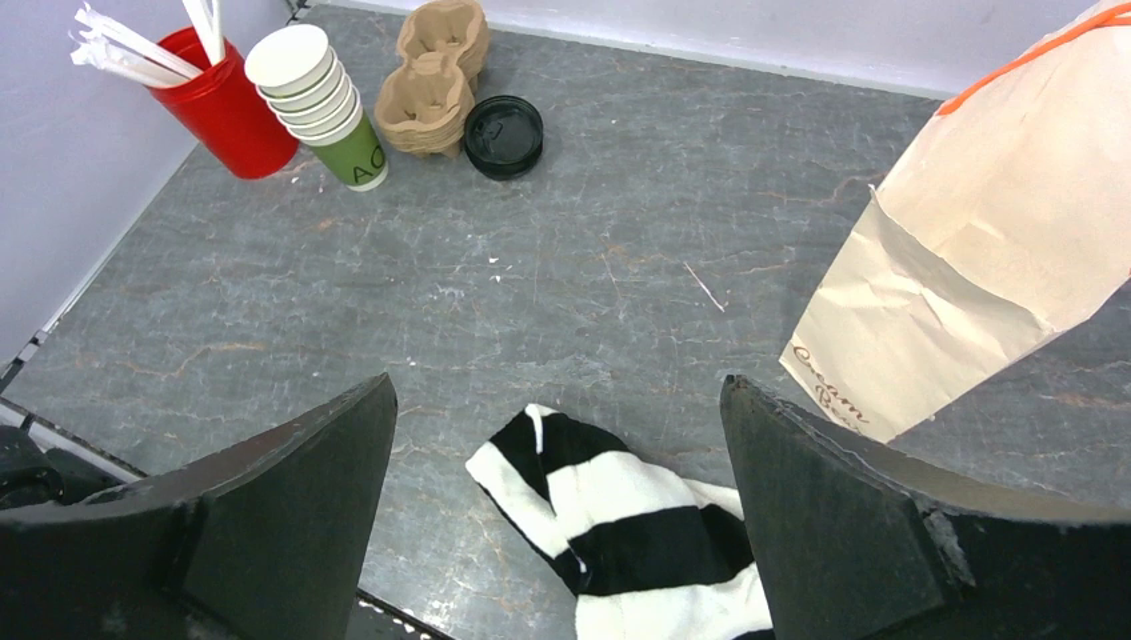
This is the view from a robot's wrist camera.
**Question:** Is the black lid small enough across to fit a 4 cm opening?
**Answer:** no

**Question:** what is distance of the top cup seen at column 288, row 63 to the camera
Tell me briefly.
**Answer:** I'd say 57.1 cm.

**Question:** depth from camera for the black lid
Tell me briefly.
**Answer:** It's 68.4 cm away.

